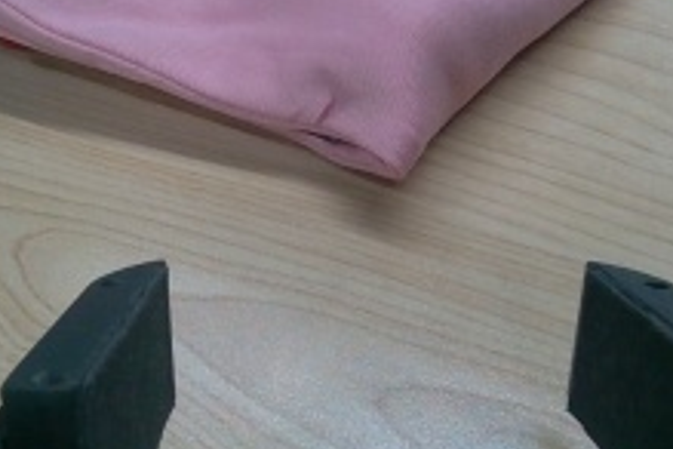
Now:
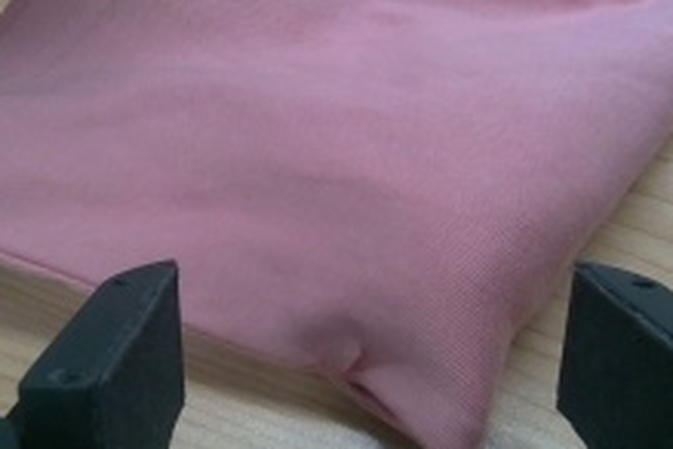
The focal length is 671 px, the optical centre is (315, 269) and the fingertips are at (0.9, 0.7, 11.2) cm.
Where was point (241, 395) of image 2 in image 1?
[237, 165]
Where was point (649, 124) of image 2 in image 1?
out of view
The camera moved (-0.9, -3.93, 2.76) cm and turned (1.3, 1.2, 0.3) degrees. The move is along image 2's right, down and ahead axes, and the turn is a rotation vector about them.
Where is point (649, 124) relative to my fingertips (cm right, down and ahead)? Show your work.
In image 1: out of view, so can't triangulate
Depth by eye ≈ 14.9 cm
Right of the camera = (x - centre x) × depth / focal length = (649 - 315) × 14.9 / 671 = 7.4 cm
Down from the camera = (y - centre y) × depth / focal length = (124 - 269) × 14.9 / 671 = -3.2 cm
Offset = (right, down, depth) - fingertips = (7.4, -3.2, 14.9) - (0.9, 0.7, 11.2) = (6.5, -3.9, 3.7) cm
Between the fingers? no
